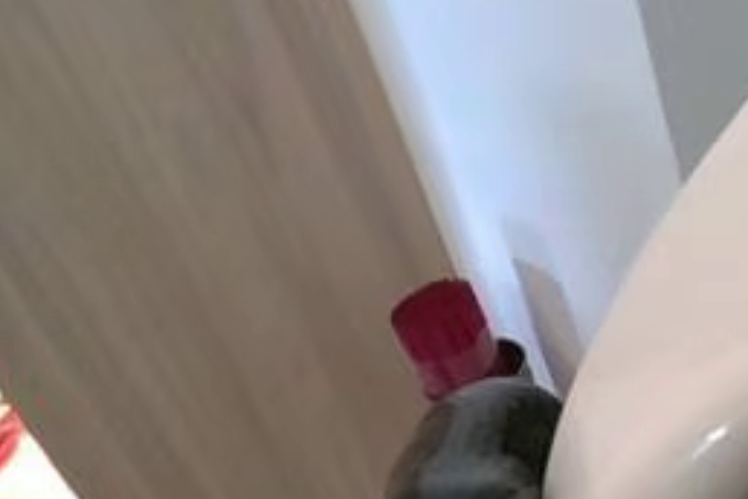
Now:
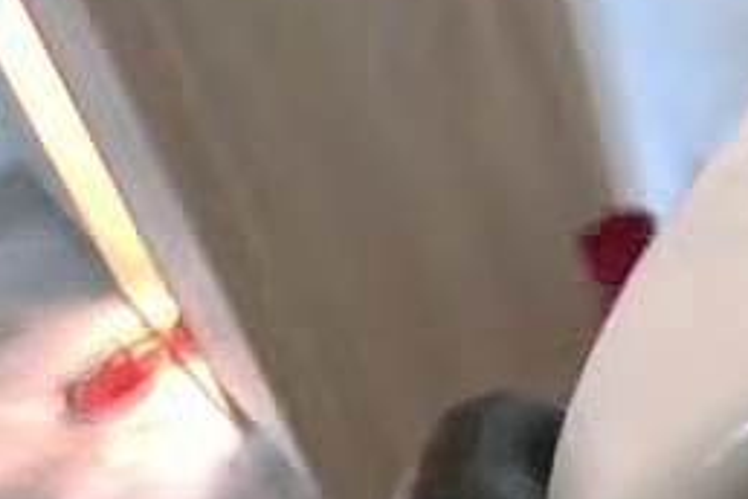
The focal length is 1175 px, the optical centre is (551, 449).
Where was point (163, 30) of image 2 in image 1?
out of view
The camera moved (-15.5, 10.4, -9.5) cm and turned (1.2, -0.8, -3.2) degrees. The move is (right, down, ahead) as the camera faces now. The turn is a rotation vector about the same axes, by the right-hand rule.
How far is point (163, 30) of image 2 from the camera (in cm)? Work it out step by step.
In image 1: out of view, so can't triangulate
Depth ≈ 103.9 cm
